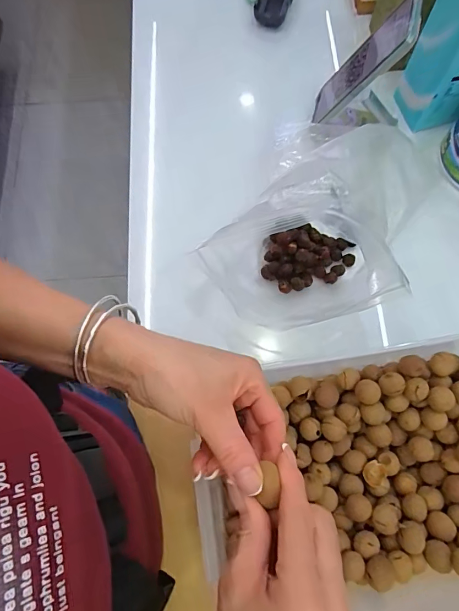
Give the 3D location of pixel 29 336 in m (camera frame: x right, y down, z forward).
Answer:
(-0.137, 0.021, 0.271)

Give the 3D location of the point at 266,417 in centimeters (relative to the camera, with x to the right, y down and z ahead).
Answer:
(2.5, 7.4, 25.7)

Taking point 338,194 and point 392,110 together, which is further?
point 392,110

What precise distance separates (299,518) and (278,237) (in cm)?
31.7

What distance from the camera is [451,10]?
0.428m

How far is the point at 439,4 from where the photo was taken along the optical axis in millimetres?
441

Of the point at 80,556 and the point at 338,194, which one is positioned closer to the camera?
the point at 80,556

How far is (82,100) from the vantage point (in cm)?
160.2

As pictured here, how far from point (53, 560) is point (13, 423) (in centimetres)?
6.3

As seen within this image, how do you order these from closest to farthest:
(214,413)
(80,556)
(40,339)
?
(80,556)
(214,413)
(40,339)

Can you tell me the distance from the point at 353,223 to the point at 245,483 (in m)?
0.358

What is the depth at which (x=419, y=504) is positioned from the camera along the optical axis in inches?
14.49

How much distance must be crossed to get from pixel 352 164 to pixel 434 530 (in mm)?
386

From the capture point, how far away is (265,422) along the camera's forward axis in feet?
0.844

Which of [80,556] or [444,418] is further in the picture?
[444,418]

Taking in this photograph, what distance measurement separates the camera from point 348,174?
44.6 centimetres

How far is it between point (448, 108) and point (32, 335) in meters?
0.560

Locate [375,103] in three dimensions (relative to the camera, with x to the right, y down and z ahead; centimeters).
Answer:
(19.0, -26.3, 50.1)

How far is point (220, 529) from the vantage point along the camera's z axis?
0.920 ft

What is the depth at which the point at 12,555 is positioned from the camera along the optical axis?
0.523ft

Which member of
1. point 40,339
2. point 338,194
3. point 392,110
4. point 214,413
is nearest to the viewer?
point 214,413

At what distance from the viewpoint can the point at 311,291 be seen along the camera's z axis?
472 millimetres

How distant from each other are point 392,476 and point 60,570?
336mm
